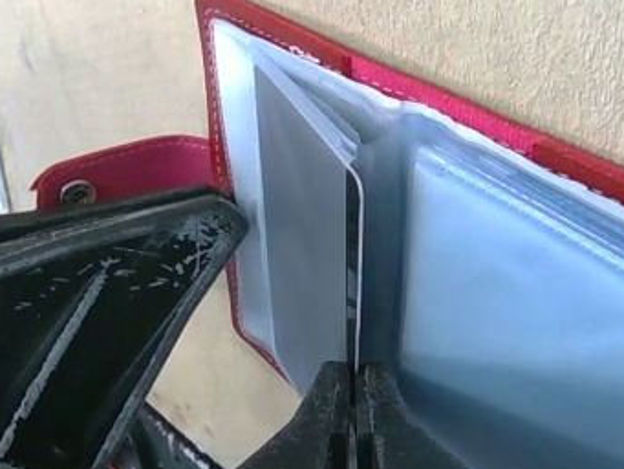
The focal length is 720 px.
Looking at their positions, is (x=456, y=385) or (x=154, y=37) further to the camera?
(x=154, y=37)

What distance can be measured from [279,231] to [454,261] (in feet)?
0.20

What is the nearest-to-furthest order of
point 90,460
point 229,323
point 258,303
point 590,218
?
point 590,218
point 90,460
point 258,303
point 229,323

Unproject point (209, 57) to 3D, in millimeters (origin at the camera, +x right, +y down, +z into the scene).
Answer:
(-24, -41, 177)

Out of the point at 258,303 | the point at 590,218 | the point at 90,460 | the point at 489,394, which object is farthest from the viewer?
the point at 258,303

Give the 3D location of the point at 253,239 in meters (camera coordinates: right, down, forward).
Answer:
(-0.015, 0.001, 0.186)

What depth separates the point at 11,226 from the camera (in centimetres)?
17.8

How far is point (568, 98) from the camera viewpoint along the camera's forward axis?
10.1cm

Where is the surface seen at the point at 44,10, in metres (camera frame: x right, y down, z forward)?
(-0.103, -0.086, 0.293)

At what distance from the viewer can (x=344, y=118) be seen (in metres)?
0.14

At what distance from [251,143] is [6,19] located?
0.752ft

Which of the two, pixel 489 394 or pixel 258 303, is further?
pixel 258 303

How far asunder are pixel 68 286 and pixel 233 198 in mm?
46

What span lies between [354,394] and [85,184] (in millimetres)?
109

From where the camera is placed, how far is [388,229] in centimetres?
12.9

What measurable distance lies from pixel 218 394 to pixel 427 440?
0.630 feet

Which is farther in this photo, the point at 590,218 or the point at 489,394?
the point at 489,394

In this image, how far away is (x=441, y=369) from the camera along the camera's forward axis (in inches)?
5.03

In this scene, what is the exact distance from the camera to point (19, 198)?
47.7 cm

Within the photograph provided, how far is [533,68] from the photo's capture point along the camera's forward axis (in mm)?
105

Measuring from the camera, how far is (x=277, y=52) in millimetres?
151

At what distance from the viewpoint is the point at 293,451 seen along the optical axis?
93mm

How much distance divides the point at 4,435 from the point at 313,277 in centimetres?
8.1
